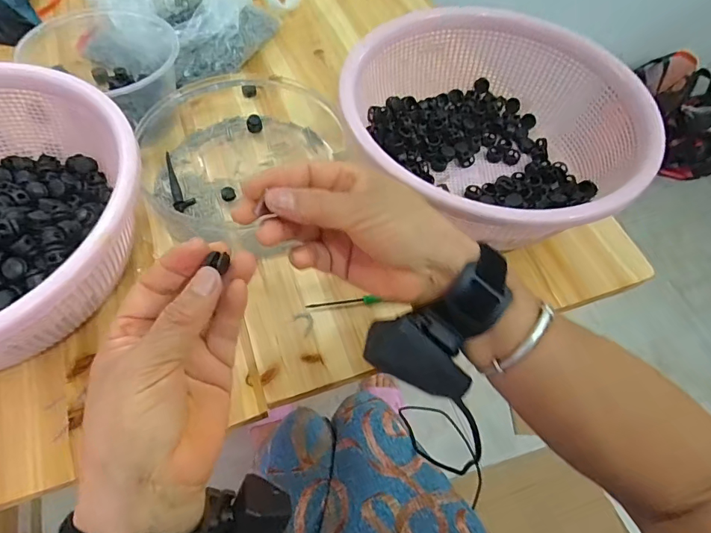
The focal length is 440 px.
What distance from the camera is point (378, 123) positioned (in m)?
0.475

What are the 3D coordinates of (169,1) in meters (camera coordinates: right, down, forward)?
(-0.238, -0.340, 0.573)

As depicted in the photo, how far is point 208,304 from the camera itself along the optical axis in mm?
237

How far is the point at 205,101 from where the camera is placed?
1.723ft

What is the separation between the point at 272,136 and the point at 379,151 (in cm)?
19.4

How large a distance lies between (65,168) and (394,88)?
1.159 ft

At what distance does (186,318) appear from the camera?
8.88 inches

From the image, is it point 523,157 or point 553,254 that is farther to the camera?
point 523,157

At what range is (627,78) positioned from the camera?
396 mm

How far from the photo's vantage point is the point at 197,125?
50.0 cm

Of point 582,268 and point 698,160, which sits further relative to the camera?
point 698,160

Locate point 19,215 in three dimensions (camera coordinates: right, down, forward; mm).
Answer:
(-256, -39, 339)

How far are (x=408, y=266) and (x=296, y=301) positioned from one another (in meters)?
0.157

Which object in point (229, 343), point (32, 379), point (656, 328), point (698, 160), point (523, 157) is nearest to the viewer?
point (229, 343)

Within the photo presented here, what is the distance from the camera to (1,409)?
33.4cm

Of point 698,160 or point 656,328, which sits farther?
point 698,160

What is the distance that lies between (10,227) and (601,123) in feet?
1.704

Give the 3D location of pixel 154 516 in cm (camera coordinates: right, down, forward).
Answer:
(-9.4, 11.7, 20.6)

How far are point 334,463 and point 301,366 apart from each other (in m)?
0.276

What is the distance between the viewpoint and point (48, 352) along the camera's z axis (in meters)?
0.352

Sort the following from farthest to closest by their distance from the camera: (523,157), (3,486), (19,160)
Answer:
(523,157) > (19,160) > (3,486)

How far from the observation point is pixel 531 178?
0.456 meters

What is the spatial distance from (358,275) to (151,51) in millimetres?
405
